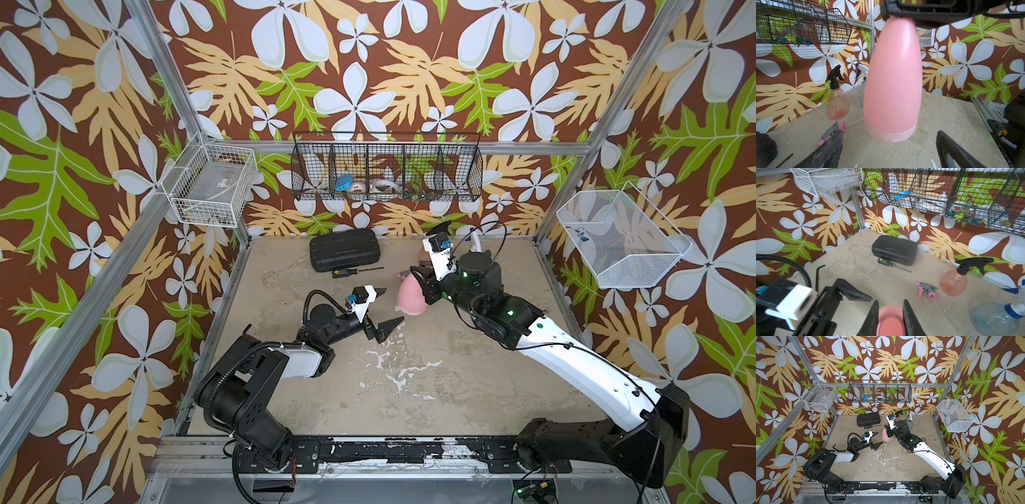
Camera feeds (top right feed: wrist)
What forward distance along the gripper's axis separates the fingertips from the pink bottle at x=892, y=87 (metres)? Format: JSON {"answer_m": 0.031}
